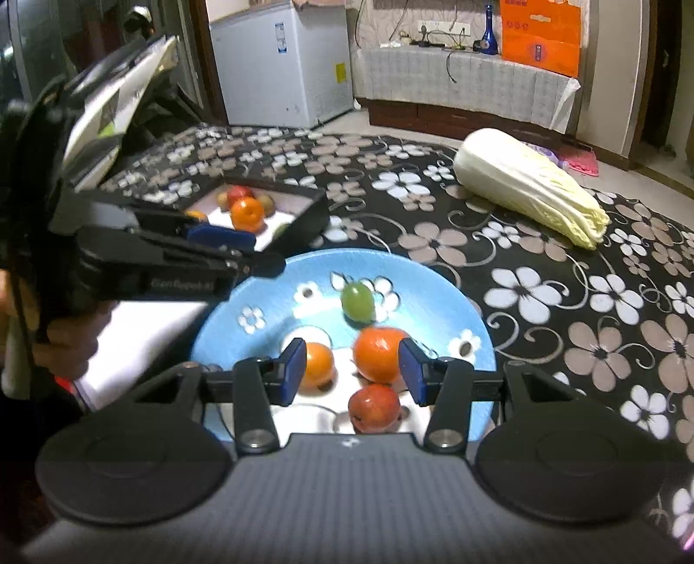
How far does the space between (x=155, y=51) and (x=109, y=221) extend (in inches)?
52.29

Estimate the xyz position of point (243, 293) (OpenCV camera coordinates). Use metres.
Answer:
(-0.086, 0.021, 0.247)

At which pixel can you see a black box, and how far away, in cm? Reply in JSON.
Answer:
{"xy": [312, 204], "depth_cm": 31.2}

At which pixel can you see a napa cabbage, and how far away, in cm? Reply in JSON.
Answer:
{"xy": [528, 187], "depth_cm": 30.5}

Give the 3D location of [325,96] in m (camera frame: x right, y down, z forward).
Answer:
(-0.175, -1.092, 1.865)

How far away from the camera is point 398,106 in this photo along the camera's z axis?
67.05 inches

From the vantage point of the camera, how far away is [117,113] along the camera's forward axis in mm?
872

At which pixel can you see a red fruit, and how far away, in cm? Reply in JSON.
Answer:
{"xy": [373, 407], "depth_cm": 15.2}

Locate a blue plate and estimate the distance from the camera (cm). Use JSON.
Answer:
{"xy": [413, 277], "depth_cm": 25.0}

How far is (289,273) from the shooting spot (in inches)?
10.41

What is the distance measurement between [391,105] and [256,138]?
4.507ft

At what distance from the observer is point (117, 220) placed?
146 millimetres

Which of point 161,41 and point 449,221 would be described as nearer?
point 449,221

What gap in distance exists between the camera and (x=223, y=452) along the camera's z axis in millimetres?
49

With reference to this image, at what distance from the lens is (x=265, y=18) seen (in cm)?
142.4

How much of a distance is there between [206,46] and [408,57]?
1432 millimetres

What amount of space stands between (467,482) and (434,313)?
19.4 centimetres

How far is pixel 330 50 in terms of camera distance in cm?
171.9

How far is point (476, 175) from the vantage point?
1.130ft

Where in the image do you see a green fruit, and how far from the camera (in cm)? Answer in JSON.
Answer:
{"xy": [357, 301], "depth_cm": 23.9}

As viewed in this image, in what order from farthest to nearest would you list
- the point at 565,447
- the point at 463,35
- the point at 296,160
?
the point at 463,35 > the point at 296,160 > the point at 565,447

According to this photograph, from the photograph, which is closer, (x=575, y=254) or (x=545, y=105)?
(x=575, y=254)
